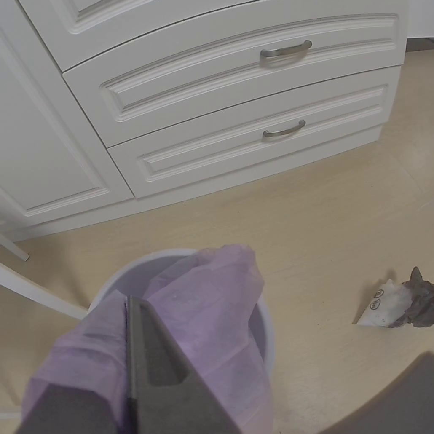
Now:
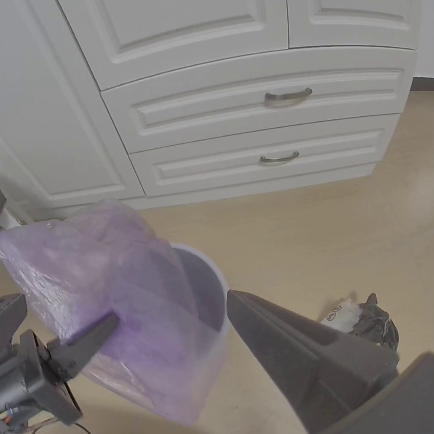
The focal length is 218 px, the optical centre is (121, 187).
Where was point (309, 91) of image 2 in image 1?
[308, 44]
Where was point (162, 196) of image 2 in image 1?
[154, 196]
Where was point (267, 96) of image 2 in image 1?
[263, 54]
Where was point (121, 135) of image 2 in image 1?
[94, 125]
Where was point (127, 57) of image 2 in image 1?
[88, 25]
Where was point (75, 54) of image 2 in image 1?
[26, 31]
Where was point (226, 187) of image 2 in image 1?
[227, 174]
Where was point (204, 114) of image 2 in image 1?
[191, 86]
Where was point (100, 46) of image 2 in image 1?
[54, 16]
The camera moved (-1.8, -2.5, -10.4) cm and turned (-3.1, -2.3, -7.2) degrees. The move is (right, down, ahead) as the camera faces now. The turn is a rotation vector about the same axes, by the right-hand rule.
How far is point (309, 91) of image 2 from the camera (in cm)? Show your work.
Same point in image 1: (308, 44)
Lens distortion: too large to triangulate
Estimated depth ≈ 35.1 cm
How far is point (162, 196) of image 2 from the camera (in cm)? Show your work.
Same point in image 1: (154, 196)
Lens distortion: small
With the camera's turn undone = (154, 196) rotated by (3.1, 2.3, 7.2) degrees = (162, 189)
Shift in y = 189 - 196 = -7 px, too small to triangulate
Estimated depth ≈ 69.9 cm
